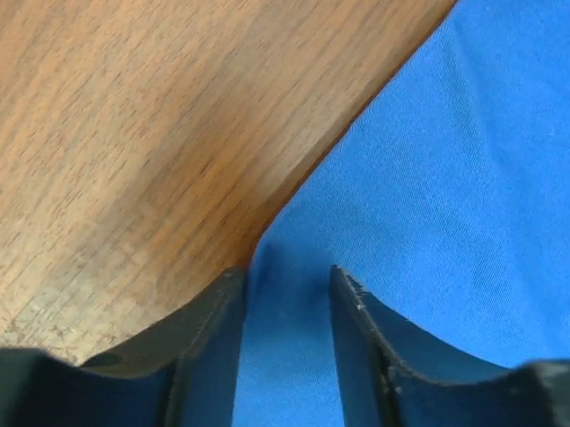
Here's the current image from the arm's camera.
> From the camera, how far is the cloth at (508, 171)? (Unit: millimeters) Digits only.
162
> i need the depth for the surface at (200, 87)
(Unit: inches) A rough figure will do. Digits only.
6
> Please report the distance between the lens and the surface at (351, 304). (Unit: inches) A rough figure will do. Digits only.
4
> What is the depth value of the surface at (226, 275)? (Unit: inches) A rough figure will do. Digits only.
5
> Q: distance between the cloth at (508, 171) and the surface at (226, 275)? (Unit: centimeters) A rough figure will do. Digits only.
11
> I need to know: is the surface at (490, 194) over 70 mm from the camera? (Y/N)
Y
